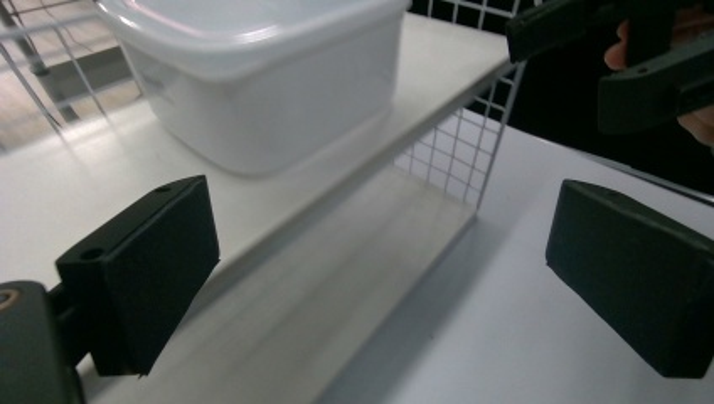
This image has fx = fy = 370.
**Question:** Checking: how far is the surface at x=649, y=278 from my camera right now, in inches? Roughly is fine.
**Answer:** 3 in, roughly.

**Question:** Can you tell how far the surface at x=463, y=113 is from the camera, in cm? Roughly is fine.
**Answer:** That's 58 cm.

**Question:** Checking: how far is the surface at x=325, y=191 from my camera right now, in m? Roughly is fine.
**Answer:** 0.16 m.

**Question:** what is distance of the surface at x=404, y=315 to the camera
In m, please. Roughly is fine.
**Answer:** Estimated at 0.34 m.

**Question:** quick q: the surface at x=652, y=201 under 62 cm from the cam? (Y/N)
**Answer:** Y.

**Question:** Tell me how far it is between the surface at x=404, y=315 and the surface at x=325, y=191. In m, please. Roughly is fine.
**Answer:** Looks like 0.21 m.

